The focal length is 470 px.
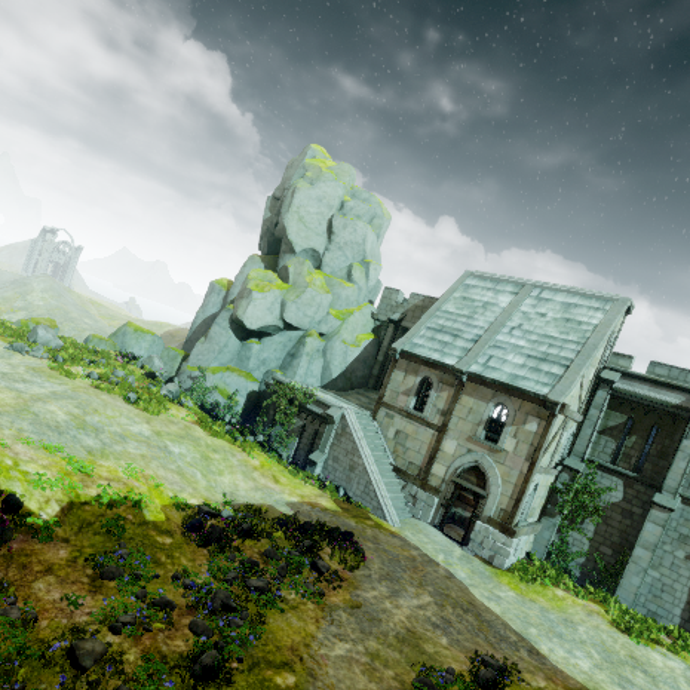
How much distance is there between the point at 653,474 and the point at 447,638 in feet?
46.6

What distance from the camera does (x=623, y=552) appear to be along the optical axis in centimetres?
2177

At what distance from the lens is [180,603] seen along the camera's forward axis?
399 inches

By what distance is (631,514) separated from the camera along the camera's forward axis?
2228 cm

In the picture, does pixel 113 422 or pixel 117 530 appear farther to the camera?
pixel 113 422

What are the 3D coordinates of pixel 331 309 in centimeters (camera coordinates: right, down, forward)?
(-101, -228, 3149)

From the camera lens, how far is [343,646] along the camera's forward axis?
11.0 m

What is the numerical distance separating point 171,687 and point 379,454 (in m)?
16.9

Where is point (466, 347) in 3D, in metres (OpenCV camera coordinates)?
(6.00, 0.21, 24.51)

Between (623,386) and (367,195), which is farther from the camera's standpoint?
(367,195)

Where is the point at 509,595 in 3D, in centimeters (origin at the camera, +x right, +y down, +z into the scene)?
(613, 951, 1820)

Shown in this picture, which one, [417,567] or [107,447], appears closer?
[107,447]

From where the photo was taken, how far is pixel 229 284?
36593mm

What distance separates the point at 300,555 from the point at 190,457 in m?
6.49

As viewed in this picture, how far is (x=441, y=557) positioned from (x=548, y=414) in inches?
295

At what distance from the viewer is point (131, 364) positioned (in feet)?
89.2

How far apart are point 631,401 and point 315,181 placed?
2401cm

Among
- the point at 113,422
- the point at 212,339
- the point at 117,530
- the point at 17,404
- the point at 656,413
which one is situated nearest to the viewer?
the point at 117,530

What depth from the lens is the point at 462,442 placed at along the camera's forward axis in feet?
74.7

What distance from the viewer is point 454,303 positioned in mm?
27392

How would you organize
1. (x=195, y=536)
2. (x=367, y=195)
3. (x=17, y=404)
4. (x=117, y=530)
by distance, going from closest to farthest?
(x=117, y=530)
(x=195, y=536)
(x=17, y=404)
(x=367, y=195)

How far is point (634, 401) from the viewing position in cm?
2337

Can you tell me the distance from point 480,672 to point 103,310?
240 feet
